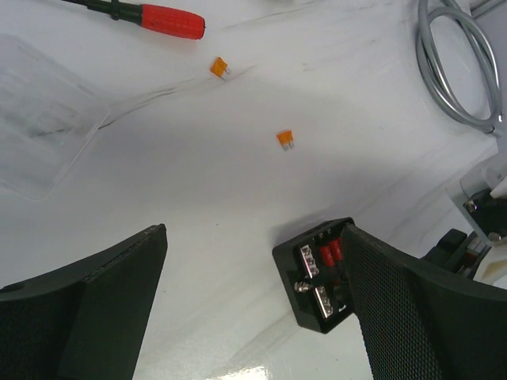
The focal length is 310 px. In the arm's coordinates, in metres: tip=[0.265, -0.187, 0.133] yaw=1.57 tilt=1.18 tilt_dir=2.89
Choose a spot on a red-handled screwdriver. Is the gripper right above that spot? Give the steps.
Red-handled screwdriver: at (184, 24)
Going straight down, the gripper lands at: (167, 243)
Gap right in the image ≈ -0.004 m
Gap up in the image ≈ 0.195 m
Image right, in the arm's axes = (cos(yaw), sin(yaw)) = (cos(1.57), sin(1.57)) = (0.001, 1.000)
Image up, in the arm's axes = (-sin(yaw), cos(yaw)) = (-1.000, 0.001)
Move = gap right · image right + gap up · image up = -0.004 · (0.001, 1.000) + 0.195 · (-1.000, 0.001) = (-0.195, -0.004) m
Goal = tip + move = (0.265, -0.187) + (-0.195, -0.004) = (0.070, -0.191) m
Distance to move = √((-0.195)² + (-0.004)²) = 0.195 m
Lined up (within 0.02 m)? 0.195 ≥ 0.02, so no
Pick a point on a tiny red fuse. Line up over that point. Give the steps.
Tiny red fuse: at (326, 255)
Going straight down, the gripper lands at: (167, 243)
Gap right in the image ≈ 0.143 m
Gap up in the image ≈ -0.009 m
Image right, in the arm's axes = (cos(yaw), sin(yaw)) = (cos(1.57), sin(1.57)) = (0.001, 1.000)
Image up, in the arm's axes = (-sin(yaw), cos(yaw)) = (-1.000, 0.001)
Move = gap right · image right + gap up · image up = 0.143 · (0.001, 1.000) + (-0.009) · (-1.000, 0.001) = (0.009, 0.143) m
Goal = tip + move = (0.265, -0.187) + (0.009, 0.143) = (0.274, -0.044) m
Distance to move = √(0.009² + 0.143²) = 0.143 m
Lined up before moving (within 0.02 m)? 0.143 ≥ 0.02, so no
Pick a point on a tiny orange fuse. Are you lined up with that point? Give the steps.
Tiny orange fuse: at (219, 69)
Going straight down, the gripper lands at: (167, 243)
Gap right in the image ≈ 0.039 m
Gap up in the image ≈ 0.174 m
Image right, in the arm's axes = (cos(yaw), sin(yaw)) = (cos(1.57), sin(1.57)) = (0.001, 1.000)
Image up, in the arm's axes = (-sin(yaw), cos(yaw)) = (-1.000, 0.001)
Move = gap right · image right + gap up · image up = 0.039 · (0.001, 1.000) + 0.174 · (-1.000, 0.001) = (-0.174, 0.039) m
Goal = tip + move = (0.265, -0.187) + (-0.174, 0.039) = (0.091, -0.148) m
Distance to move = √((-0.174)² + 0.039²) = 0.178 m
Lined up (within 0.02 m)? 0.178 ≥ 0.02, so no
